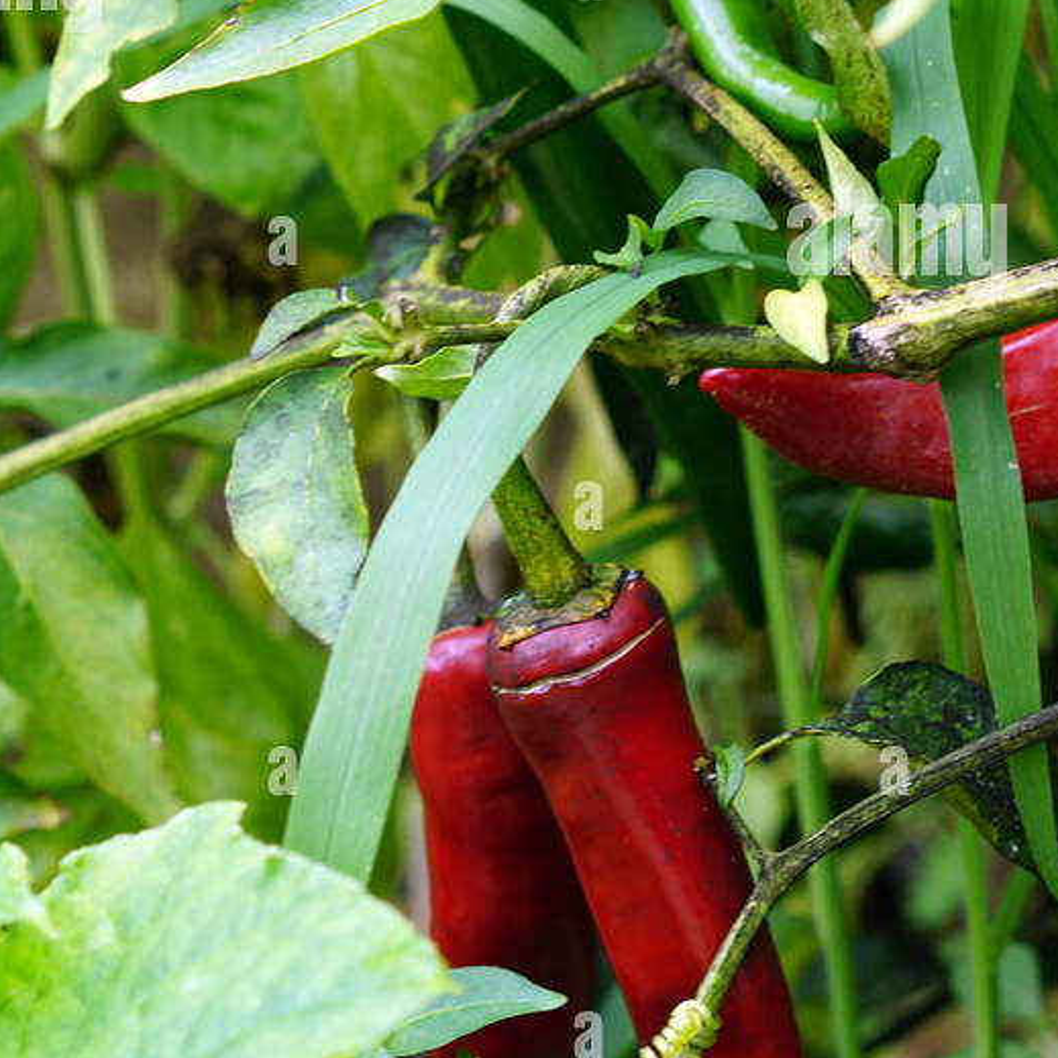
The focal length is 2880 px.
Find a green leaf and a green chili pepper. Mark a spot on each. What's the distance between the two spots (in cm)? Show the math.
Green leaf: at (429, 565), depth ≈ 36.4 cm
Green chili pepper: at (734, 25), depth ≈ 40.0 cm
Offset across the image ≈ 8.1 cm
Depth offset = 40.0 - 36.4 = 3.6 cm
Distance = √(offset across the image² + depth offset²) = √(8.1² + 3.6²) = 8.9 cm
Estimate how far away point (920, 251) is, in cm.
40.1
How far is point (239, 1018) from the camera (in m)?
0.335
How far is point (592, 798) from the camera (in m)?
0.405
